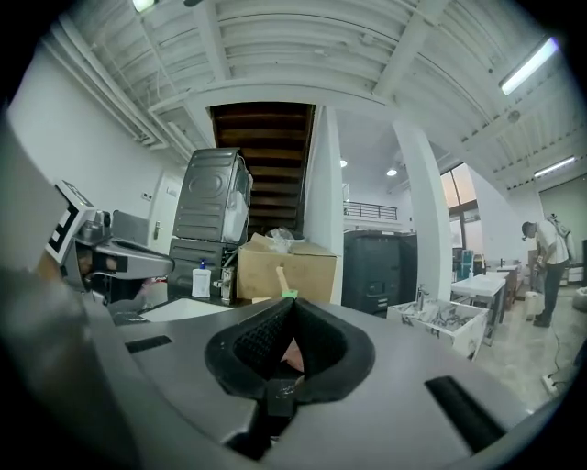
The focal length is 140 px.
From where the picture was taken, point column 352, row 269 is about one hundred twelve centimetres away.
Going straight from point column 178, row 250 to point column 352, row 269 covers one hundred forty-seven centimetres.
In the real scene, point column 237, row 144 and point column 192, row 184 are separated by one hundred eleven centimetres, point to point.
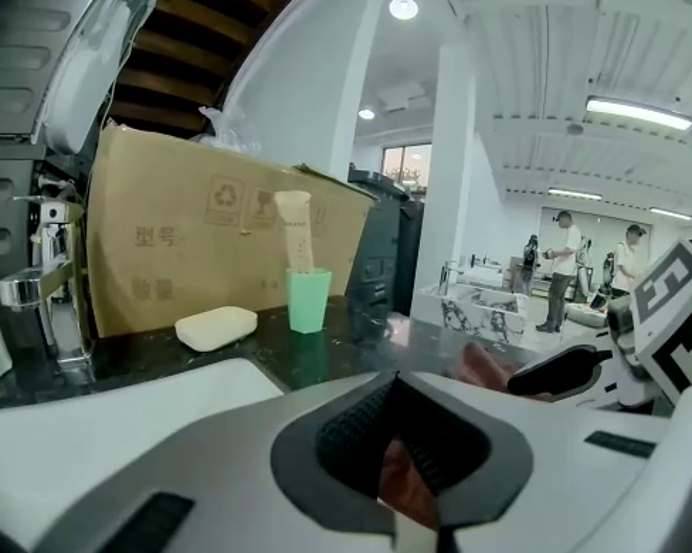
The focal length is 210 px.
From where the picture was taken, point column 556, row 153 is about two hundred sixteen centimetres away.
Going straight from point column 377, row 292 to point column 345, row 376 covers ninety-nine centimetres.
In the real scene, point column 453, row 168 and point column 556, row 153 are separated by three hundred twenty centimetres, point to point.
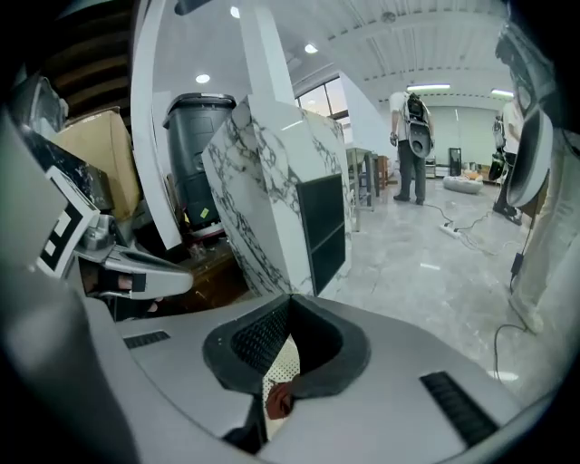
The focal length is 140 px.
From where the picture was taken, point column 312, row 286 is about forty-seven centimetres away.
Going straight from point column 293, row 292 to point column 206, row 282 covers fifty centimetres.
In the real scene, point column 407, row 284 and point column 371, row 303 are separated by twenty-six centimetres, point to point.
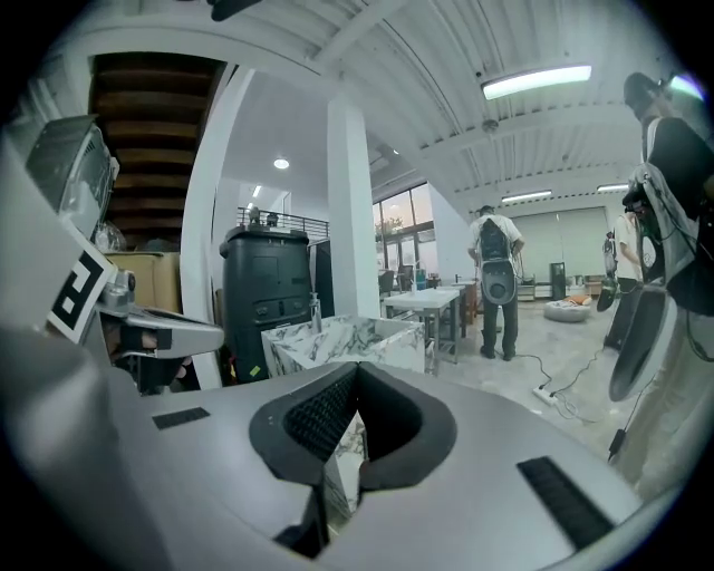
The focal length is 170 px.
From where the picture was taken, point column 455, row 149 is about one hundred eighty-four centimetres away.
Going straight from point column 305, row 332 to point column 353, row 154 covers one hundred fifteen centimetres.
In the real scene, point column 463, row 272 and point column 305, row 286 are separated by five hundred eleven centimetres, point to point.
